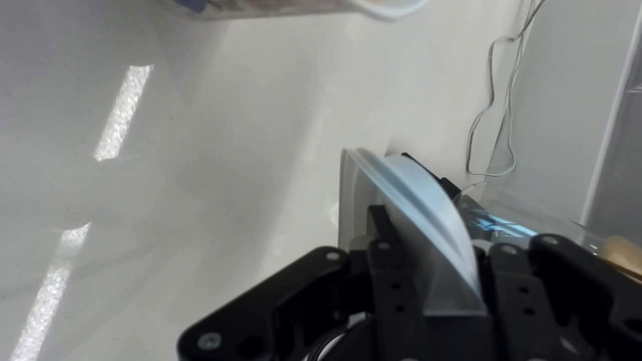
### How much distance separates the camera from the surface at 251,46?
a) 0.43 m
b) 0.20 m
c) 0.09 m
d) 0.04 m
b) 0.20 m

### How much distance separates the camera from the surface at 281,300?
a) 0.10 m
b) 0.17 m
a) 0.10 m

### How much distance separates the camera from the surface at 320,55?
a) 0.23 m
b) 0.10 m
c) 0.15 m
a) 0.23 m

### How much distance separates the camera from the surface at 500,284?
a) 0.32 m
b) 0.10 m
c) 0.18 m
b) 0.10 m

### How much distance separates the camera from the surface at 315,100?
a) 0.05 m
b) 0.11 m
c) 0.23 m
c) 0.23 m

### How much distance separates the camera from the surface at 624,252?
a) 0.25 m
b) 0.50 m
a) 0.25 m

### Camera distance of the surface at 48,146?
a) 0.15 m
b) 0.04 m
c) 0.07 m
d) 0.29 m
a) 0.15 m

